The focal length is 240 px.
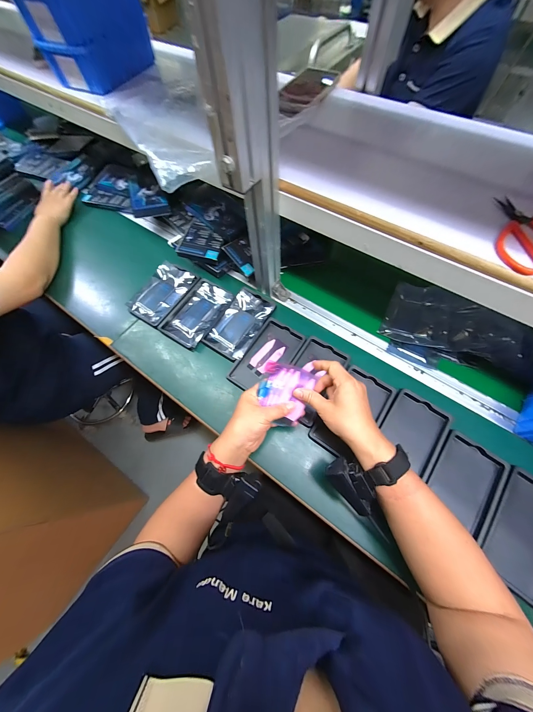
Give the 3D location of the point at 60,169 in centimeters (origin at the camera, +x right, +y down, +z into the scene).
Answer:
(-61.8, -55.9, 72.4)

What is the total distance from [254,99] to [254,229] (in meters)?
0.165

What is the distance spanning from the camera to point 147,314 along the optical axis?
1.749ft

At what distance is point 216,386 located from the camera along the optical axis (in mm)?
468

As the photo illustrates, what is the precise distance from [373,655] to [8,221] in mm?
1102

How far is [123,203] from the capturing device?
2.207 ft

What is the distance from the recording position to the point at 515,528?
34.9 centimetres

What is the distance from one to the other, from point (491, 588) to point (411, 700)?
15.8cm

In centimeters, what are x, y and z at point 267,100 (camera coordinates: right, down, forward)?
(0.1, -28.1, 26.5)

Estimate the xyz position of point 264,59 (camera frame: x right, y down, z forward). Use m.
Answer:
(-0.002, -0.291, 0.237)

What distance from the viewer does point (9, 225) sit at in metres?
0.664

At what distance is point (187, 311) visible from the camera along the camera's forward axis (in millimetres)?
533

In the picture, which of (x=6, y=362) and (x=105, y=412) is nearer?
(x=6, y=362)

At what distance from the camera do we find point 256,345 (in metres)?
0.496

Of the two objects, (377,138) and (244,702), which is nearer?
(244,702)

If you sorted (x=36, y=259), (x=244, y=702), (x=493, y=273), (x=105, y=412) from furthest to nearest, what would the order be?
(x=105, y=412) → (x=36, y=259) → (x=493, y=273) → (x=244, y=702)

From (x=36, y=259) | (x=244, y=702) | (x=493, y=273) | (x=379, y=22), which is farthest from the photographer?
(x=36, y=259)

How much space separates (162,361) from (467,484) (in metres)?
0.579

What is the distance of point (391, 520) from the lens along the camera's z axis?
1.002ft

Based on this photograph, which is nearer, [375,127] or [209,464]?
[209,464]

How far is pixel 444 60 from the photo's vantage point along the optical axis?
584 mm

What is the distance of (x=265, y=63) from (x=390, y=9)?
329mm

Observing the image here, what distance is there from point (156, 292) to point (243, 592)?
0.545m
